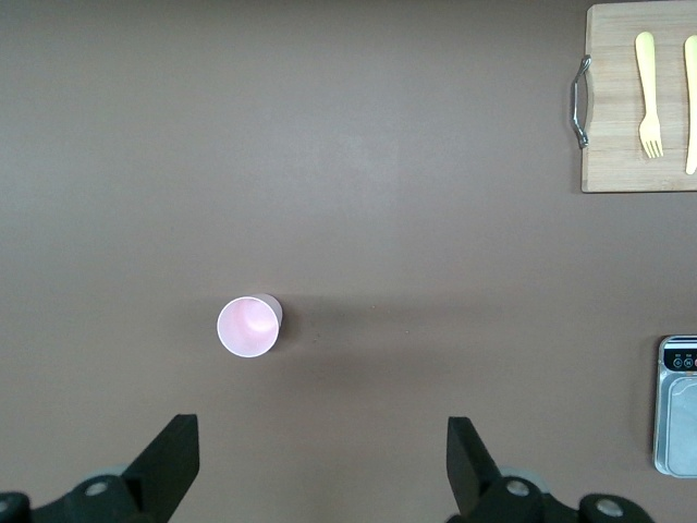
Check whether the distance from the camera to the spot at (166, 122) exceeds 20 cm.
yep

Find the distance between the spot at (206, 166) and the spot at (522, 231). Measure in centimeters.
approx. 44.7 cm

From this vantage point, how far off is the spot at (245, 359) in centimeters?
approx. 61.3 cm

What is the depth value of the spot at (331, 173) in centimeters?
approx. 58.1 cm

